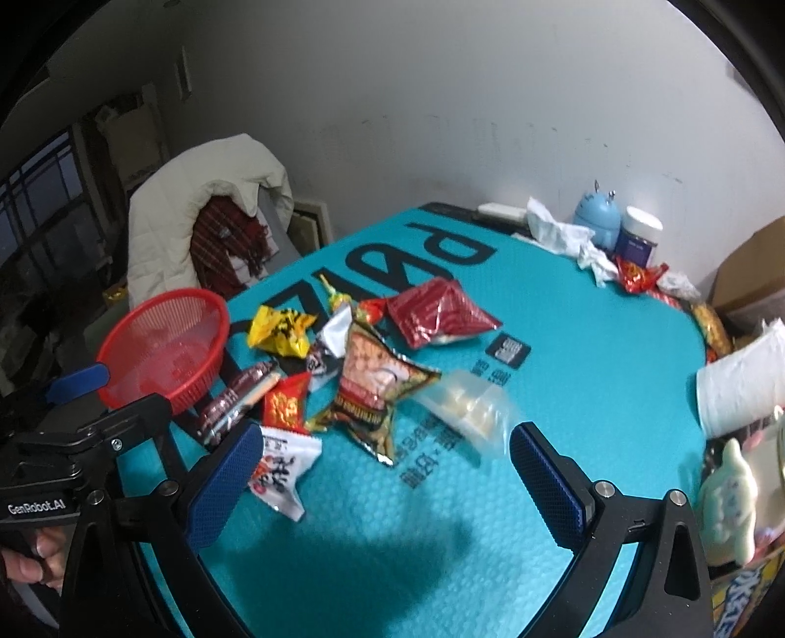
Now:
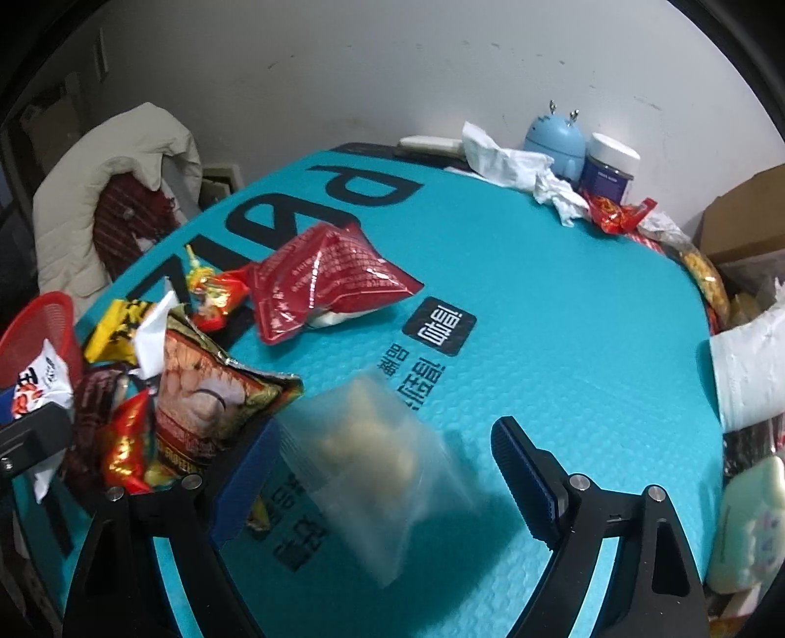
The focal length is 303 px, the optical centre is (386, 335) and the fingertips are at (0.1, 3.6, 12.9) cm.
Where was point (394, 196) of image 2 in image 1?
[476, 257]
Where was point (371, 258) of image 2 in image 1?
[473, 305]
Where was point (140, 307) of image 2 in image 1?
[294, 314]
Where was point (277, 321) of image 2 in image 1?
[417, 336]
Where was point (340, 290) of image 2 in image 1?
[452, 322]
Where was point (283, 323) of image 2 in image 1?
[420, 338]
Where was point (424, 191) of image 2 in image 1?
[498, 255]
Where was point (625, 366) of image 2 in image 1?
[629, 389]
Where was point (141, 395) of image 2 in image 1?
[304, 374]
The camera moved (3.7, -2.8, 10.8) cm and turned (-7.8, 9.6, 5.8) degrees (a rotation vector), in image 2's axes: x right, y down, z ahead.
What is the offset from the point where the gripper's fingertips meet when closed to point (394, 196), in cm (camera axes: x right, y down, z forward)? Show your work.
Same point in image 1: (476, 257)
Lens distortion: too large to triangulate
Depth ≈ 30.1 cm
Right of the camera ≈ 0.9 cm
Down from the camera ≈ -15.0 cm
Offset = (right, down, depth) − fingertips = (0.9, -15.0, 30.1) − (0.1, 3.6, 12.9) = (0.8, -18.6, 17.2) cm
Is that point where the fingertips would close? no
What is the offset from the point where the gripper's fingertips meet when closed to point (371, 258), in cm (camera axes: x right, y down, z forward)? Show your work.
Same point in image 1: (473, 305)
Lens distortion: too large to triangulate
Depth ≈ 16.3 cm
Right of the camera ≈ -0.9 cm
Down from the camera ≈ -4.3 cm
Offset = (right, down, depth) − fingertips = (-0.9, -4.3, 16.3) − (0.1, 3.6, 12.9) = (-1.0, -7.9, 3.4) cm
Is that point where the fingertips would close? no
